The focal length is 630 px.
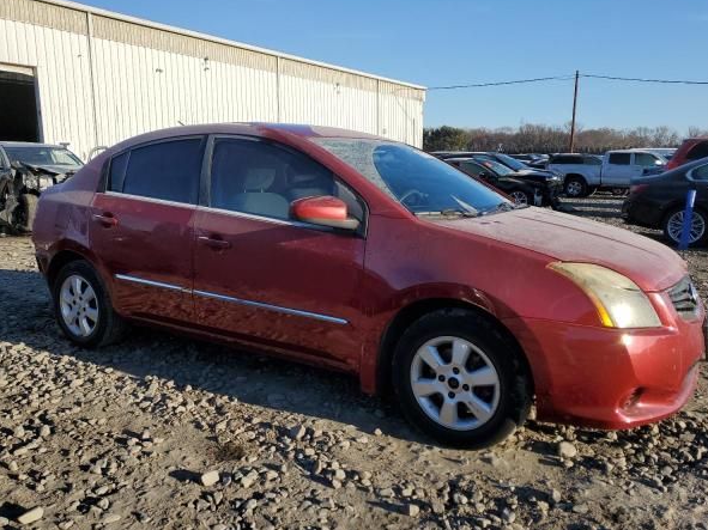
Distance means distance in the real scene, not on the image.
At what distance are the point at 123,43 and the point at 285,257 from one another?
60.4 feet

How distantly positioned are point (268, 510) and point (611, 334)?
168 centimetres

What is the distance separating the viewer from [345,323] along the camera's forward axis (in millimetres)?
3372

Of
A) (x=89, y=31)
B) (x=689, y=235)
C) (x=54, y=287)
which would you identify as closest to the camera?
(x=54, y=287)

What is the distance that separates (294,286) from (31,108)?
83.9 feet

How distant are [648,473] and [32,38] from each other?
18425 mm

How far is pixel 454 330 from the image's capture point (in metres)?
3.04

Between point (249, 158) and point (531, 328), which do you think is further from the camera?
point (249, 158)

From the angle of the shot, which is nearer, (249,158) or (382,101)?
(249,158)

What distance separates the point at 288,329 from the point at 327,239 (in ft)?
1.96

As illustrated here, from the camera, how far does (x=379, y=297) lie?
10.6 ft

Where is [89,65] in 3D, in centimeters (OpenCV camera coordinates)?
(-765, -578, 1824)

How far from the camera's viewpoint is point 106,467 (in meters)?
2.98

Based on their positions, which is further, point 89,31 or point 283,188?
point 89,31

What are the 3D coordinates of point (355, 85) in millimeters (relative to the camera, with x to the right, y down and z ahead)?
(56, -8445, 29527)

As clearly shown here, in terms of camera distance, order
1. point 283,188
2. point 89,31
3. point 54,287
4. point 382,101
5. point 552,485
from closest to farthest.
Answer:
point 552,485, point 283,188, point 54,287, point 89,31, point 382,101

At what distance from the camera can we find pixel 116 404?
3.71 m

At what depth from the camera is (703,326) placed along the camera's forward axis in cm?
333

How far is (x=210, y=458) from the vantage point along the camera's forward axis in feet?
10.0

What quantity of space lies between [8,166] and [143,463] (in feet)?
36.4

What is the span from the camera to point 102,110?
1892 centimetres

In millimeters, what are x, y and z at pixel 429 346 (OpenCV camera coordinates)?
(377, 407, 3128)

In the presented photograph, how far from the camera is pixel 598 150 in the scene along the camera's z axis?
5425cm
